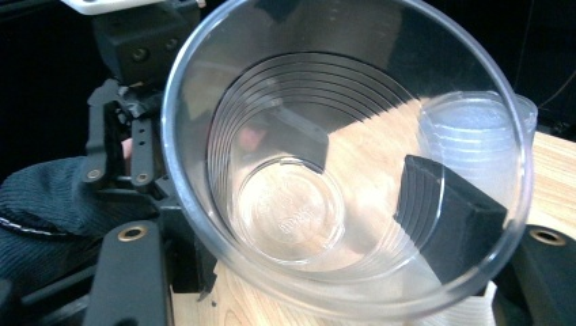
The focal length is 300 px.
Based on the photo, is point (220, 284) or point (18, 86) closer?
point (220, 284)

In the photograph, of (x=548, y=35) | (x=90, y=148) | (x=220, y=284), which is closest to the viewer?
(x=90, y=148)

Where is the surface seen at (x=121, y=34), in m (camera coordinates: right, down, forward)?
(-0.082, -0.064, 0.145)

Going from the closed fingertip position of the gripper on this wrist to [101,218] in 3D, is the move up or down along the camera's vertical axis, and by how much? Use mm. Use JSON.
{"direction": "down", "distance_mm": 32}

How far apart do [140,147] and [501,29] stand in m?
1.40

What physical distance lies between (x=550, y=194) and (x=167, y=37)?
0.40 m

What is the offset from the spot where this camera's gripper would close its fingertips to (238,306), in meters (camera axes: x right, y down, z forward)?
(-0.056, 0.131, 0.174)

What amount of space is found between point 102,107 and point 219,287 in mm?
222

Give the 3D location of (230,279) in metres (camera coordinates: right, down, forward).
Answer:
(-0.061, 0.124, 0.316)

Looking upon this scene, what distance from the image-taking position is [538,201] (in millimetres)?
314

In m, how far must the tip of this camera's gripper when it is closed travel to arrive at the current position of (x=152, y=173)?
0.07

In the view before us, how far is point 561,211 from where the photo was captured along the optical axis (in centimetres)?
29.7

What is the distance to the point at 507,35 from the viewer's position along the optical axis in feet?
3.63

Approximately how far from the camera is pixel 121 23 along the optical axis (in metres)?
0.15

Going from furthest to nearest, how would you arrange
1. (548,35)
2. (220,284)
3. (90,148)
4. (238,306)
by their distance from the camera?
(548,35) > (220,284) > (238,306) > (90,148)

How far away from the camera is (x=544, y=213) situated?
29.9 centimetres

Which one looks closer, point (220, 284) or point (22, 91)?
point (220, 284)

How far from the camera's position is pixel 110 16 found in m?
0.15

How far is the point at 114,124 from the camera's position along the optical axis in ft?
0.54

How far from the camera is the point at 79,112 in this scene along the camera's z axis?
0.82m

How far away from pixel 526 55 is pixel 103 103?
1.42 meters

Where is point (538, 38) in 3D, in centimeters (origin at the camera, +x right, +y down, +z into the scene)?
(91.0, -45.2, 105.9)

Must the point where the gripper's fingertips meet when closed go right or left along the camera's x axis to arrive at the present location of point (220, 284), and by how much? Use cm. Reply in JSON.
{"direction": "left", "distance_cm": 7.9}

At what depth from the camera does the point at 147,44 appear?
15.2 cm

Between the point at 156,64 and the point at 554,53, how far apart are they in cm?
140.3

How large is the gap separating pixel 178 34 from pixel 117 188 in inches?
3.46
